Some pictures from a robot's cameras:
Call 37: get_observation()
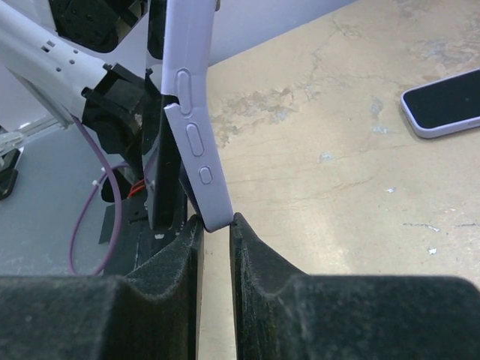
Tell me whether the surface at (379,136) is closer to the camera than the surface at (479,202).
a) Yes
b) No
b) No
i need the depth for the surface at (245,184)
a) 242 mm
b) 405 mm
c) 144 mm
b) 405 mm
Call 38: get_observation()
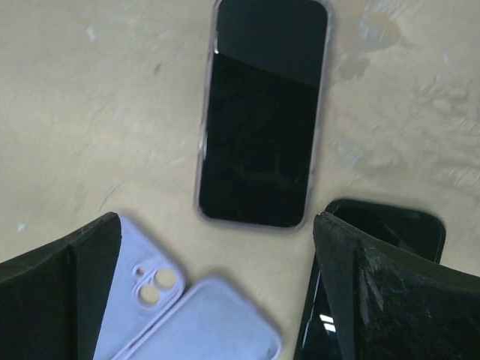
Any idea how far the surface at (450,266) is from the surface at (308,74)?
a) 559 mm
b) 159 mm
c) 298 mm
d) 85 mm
b) 159 mm
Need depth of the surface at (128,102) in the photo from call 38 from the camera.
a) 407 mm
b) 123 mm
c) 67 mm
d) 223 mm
d) 223 mm
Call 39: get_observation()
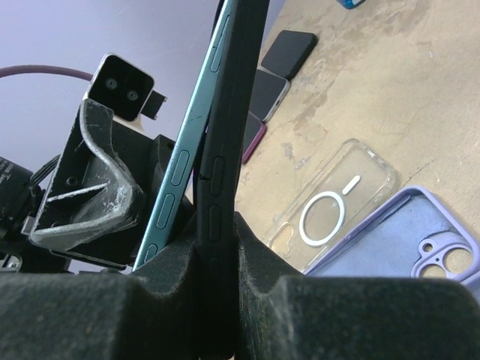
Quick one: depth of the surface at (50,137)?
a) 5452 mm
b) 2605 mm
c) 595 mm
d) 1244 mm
c) 595 mm
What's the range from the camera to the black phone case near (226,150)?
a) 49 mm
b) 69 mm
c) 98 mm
c) 98 mm
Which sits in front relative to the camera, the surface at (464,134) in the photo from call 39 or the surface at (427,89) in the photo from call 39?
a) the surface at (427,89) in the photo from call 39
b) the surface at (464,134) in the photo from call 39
b) the surface at (464,134) in the photo from call 39
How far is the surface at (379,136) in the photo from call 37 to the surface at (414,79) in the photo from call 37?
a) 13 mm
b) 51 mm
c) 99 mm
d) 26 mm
c) 99 mm
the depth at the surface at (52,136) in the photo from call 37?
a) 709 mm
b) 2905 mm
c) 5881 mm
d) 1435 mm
a) 709 mm
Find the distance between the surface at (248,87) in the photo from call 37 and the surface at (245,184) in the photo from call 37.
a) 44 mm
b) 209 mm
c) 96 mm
b) 209 mm
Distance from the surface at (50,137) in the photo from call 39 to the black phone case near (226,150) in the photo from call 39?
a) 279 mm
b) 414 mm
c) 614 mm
c) 614 mm
